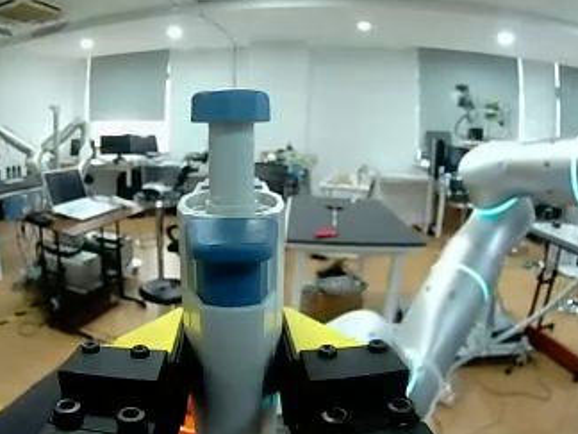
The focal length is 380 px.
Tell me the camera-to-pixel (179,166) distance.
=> Roughly 16.3 ft.
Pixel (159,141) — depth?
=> Roughly 17.9 ft.
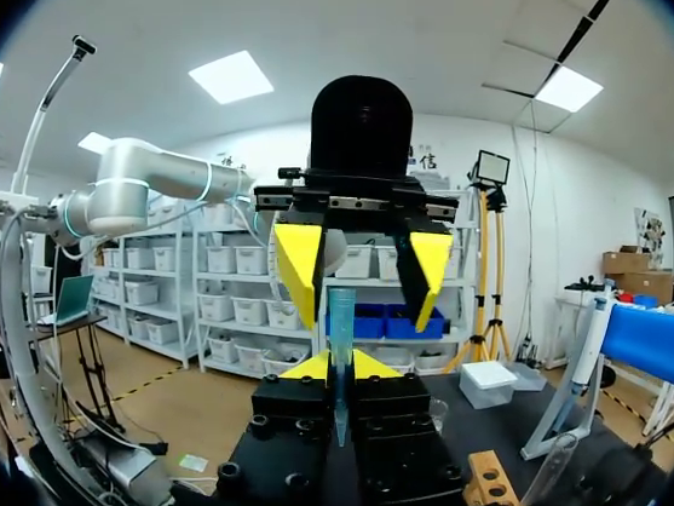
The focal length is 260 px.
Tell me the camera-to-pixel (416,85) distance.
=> Roughly 6.1 ft.
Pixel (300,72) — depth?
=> Roughly 5.8 ft.
